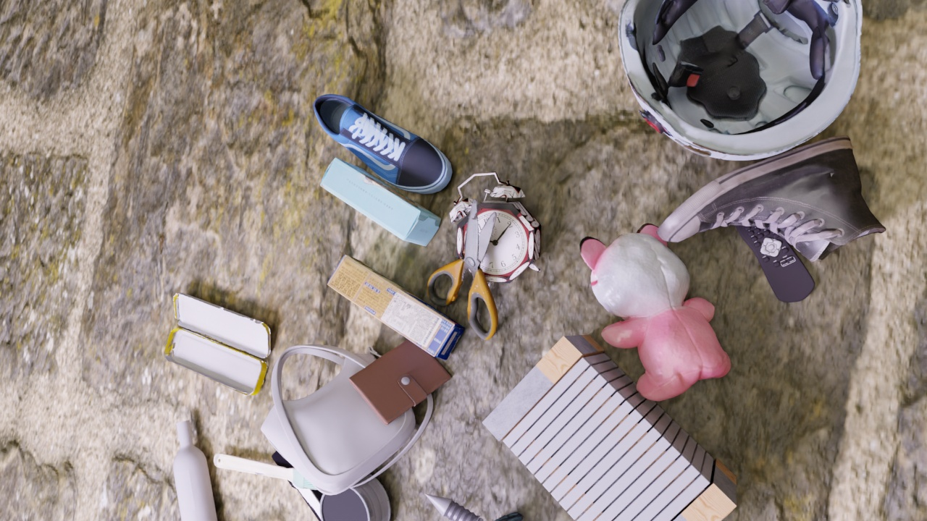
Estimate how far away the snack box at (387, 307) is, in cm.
96.4
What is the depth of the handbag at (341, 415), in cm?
96.0
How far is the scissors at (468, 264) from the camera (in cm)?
88.9
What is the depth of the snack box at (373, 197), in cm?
98.2
